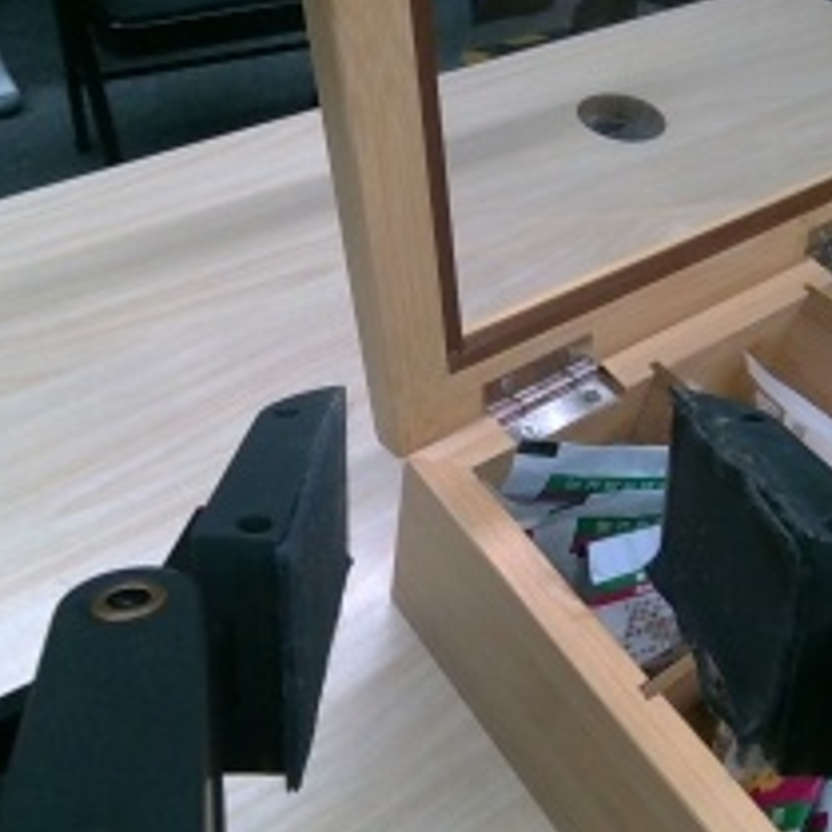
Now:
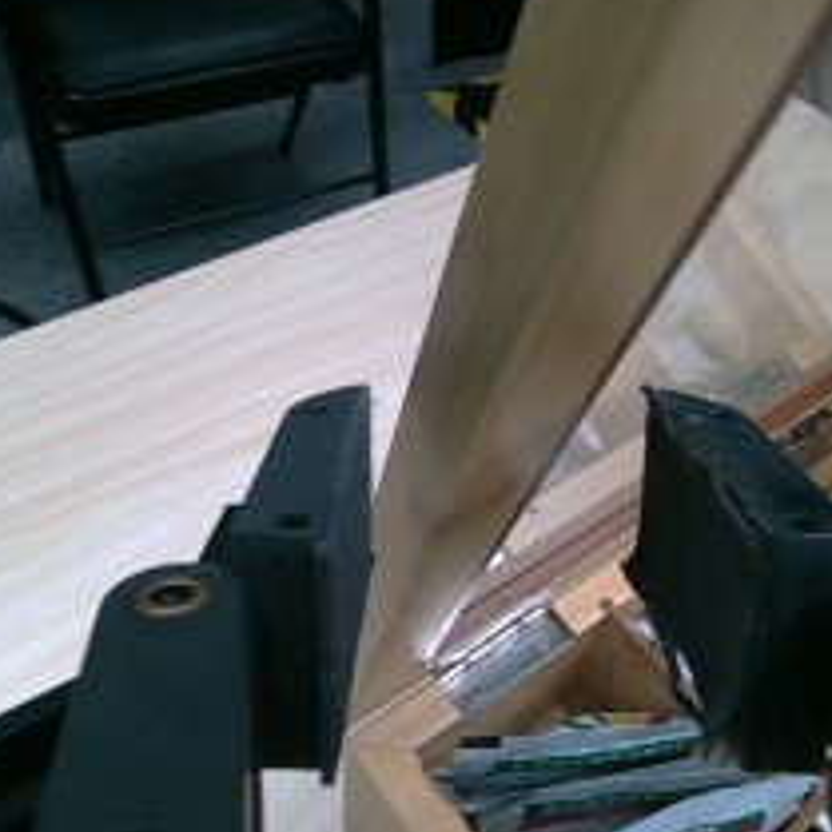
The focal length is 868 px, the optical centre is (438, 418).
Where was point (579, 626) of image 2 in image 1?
[630, 381]
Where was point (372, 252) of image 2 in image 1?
hidden
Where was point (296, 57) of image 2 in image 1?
out of view
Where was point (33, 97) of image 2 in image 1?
[76, 26]
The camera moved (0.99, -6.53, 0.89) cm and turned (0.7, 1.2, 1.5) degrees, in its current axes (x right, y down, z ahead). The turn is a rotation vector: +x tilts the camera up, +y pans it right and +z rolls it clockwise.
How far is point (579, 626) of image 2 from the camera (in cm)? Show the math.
In image 1: (630, 381)
Lens distortion: small
Corrected for the turn = (630, 381) rotated by (-0.7, -1.2, -1.5) degrees = (610, 387)
Shift in y = 387 - 626 = -239 px
Pixels from centre = 387 - 418 = -31 px
Depth = (focal length · move down - pixels from centre · move ahead) / shift = (868 · (-6.53) - (-31) · 0.89) / (-239) = (-5668.04 - (-27.59)) / (-239) = -5640.45 / (-239) = 23.6 cm
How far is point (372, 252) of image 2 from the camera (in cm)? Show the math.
In image 1: hidden, so can't triangulate
Depth ≈ 45.1 cm
